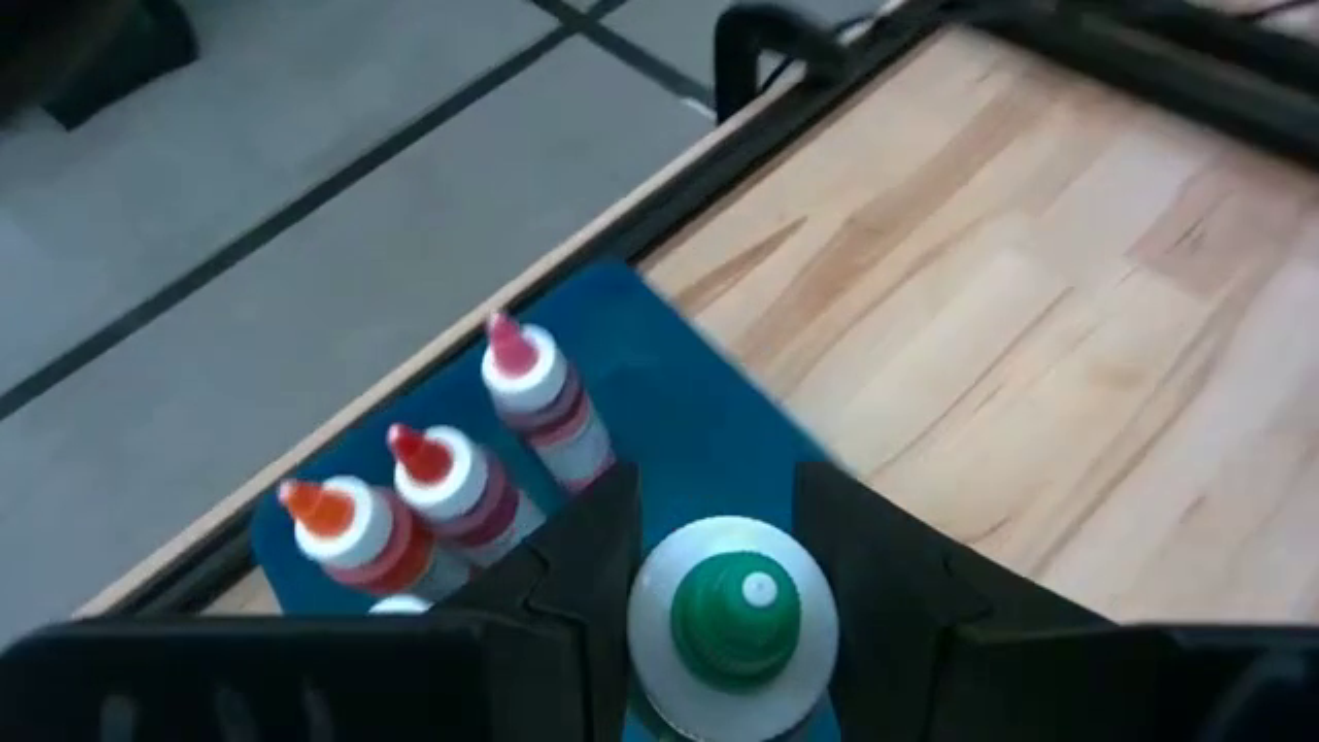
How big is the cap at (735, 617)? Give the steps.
Actual span ≈ 1.6 cm
Endpoints: (735, 553), (735, 691)
Span in the image = 691 - 553 = 138 px
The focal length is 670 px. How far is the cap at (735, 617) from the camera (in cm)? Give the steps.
Depth = focal length * actual span / span in the image = 670 * 1.6 / 138 = 7.8 cm
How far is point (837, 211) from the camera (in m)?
0.378
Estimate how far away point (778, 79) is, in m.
0.424
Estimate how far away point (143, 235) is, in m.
1.717
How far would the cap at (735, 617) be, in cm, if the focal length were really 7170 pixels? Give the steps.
Depth = focal length * actual span / span in the image = 7170 * 1.6 / 138 = 83.1 cm
